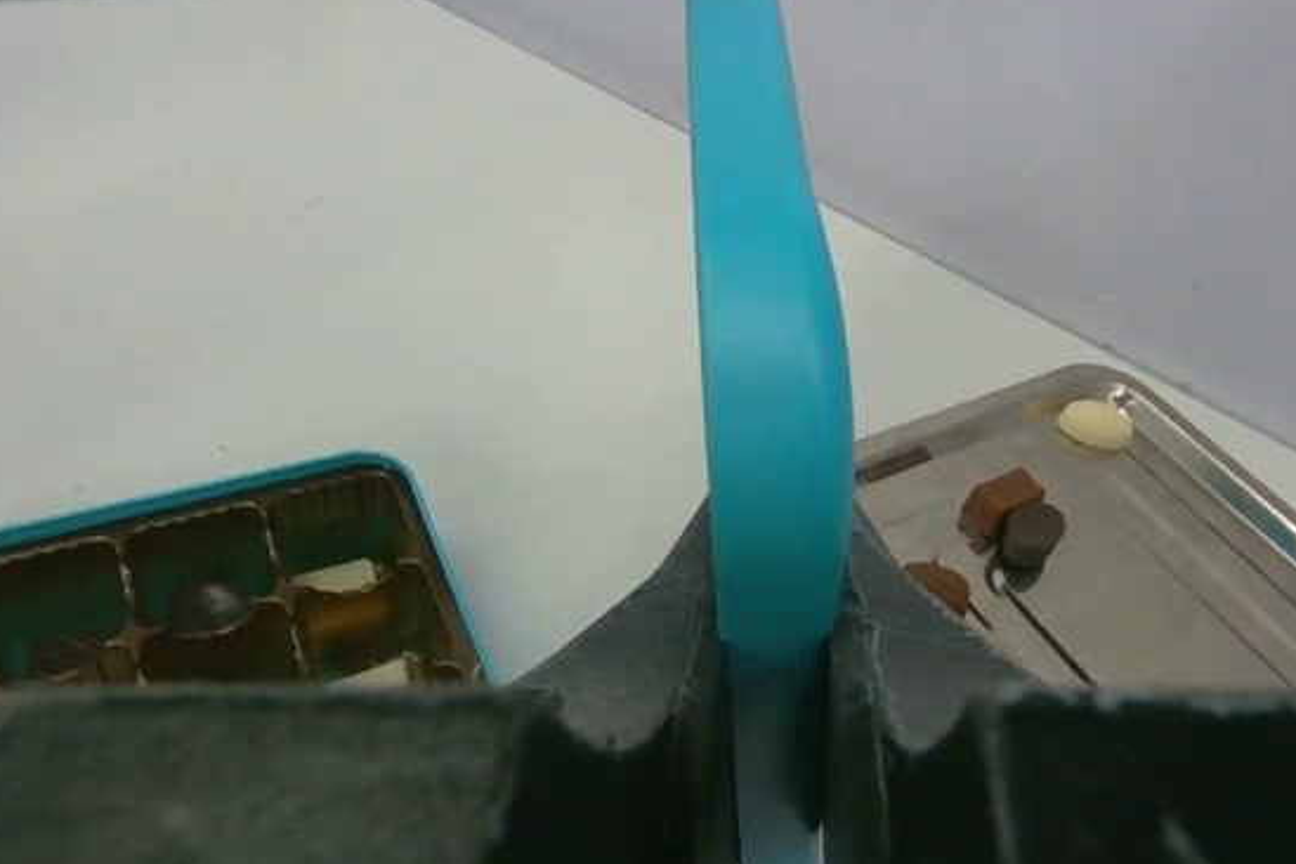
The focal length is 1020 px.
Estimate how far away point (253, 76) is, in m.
0.651
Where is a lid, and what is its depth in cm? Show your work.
Location: (751, 291)
Edges: (704, 387), (850, 378)
Size in pixels = sqrt((850 - 704)^2 + (387 - 378)^2) = 146 px
Physical size: about 1.2 cm
Depth = focal length * physical size / size in pixels = 1020 * 1.2 / 146 = 8.4 cm
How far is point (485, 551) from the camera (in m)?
0.412
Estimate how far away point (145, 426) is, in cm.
42.4
